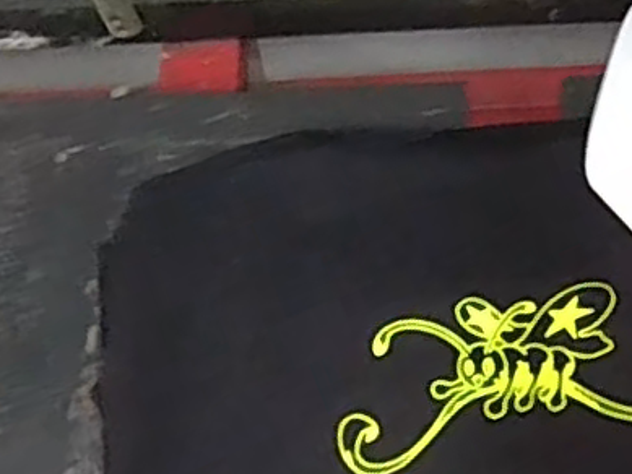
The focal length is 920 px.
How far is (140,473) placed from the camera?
597 millimetres

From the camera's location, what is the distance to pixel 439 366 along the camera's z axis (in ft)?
1.893

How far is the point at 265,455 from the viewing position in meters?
0.579

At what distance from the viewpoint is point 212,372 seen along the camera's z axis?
610 mm

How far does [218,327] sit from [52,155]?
0.656ft

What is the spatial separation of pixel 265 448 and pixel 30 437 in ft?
0.489

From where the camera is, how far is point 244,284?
0.630m

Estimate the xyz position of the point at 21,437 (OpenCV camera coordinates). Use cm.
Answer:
(-16.8, 11.9, 63.3)

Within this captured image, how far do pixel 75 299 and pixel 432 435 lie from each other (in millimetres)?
254

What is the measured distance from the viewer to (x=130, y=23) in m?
0.722

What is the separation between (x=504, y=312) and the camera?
0.581 meters

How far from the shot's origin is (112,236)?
67.2cm

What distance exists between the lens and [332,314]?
606 mm

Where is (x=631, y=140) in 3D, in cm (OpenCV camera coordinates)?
(20.3, -6.1, 56.6)

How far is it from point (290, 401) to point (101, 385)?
0.402 feet

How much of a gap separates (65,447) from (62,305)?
0.091 m

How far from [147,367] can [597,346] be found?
0.281m

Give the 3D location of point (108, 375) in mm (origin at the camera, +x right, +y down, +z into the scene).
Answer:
(-121, 84, 634)
